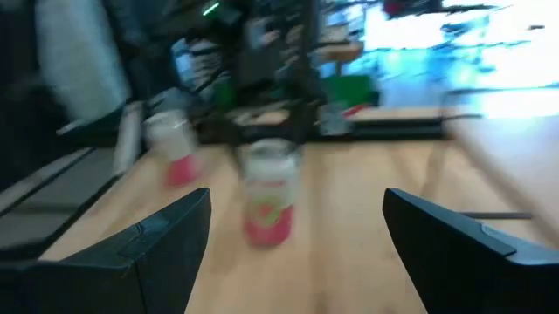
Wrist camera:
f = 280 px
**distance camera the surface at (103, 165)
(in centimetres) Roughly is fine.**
60 cm

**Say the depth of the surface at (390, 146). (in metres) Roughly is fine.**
0.57 m

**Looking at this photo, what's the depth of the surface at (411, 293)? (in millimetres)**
296 mm

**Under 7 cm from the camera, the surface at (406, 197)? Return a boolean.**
false

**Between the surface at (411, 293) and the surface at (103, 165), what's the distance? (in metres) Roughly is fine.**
0.61 m

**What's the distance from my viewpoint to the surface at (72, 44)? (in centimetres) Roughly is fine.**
238 cm

